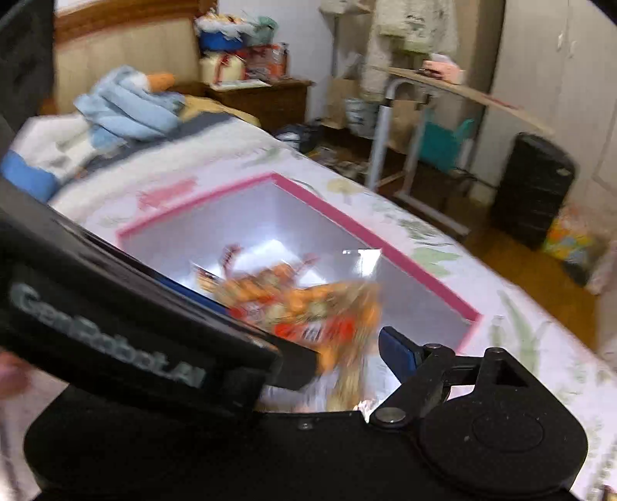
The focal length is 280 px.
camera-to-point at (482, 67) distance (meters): 1.1
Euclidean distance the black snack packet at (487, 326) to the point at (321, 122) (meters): Black snack packet not found.
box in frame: YES.
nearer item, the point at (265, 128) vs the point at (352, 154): point at (265, 128)
